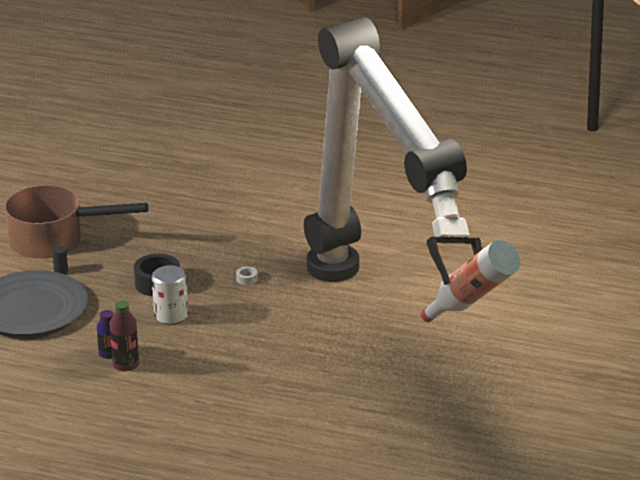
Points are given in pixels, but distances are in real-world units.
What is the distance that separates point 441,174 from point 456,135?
3.259ft

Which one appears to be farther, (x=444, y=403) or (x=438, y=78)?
(x=438, y=78)

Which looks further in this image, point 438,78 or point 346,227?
point 438,78

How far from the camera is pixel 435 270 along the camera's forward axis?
18.788ft

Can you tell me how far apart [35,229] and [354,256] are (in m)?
0.723

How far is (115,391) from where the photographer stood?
5352 mm

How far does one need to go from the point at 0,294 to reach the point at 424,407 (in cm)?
102.5

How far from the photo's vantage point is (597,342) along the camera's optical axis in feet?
17.959

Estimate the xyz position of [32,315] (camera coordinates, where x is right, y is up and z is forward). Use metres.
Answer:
(-0.631, -0.166, 5.594)

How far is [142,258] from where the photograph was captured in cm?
570.1

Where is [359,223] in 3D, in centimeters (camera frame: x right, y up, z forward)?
(8.8, 3.7, 566.3)

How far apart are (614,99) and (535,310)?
0.980 meters

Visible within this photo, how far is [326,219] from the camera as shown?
562.9 centimetres

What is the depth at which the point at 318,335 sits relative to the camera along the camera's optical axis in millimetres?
5515

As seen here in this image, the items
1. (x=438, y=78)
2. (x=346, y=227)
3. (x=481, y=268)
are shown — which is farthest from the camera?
(x=438, y=78)

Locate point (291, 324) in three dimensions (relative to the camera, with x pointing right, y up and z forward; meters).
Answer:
(-0.062, -0.184, 5.553)

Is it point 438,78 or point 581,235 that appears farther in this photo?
point 438,78

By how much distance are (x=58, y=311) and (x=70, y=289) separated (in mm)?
78

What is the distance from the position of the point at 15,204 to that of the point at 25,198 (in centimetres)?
3.0

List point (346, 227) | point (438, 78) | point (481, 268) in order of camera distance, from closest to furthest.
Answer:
1. point (481, 268)
2. point (346, 227)
3. point (438, 78)

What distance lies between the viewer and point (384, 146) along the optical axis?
6.201 m

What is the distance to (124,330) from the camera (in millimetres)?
5359

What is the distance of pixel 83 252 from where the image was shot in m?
5.817
